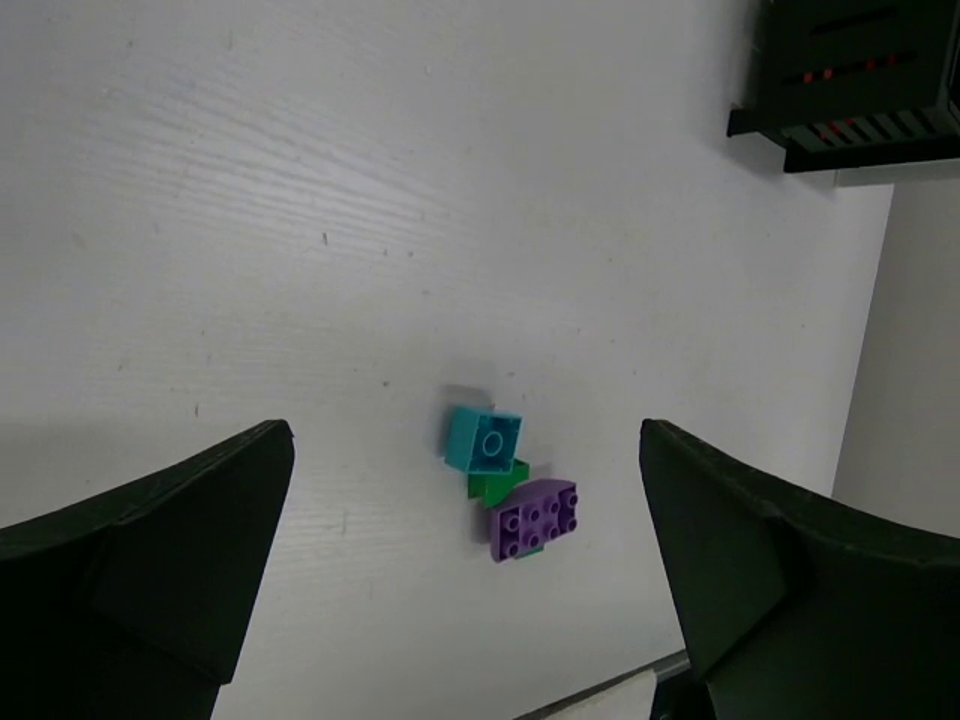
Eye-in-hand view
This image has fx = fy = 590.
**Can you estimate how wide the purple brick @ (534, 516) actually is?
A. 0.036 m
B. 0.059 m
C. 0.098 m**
A

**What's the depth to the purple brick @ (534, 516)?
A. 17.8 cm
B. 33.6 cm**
B

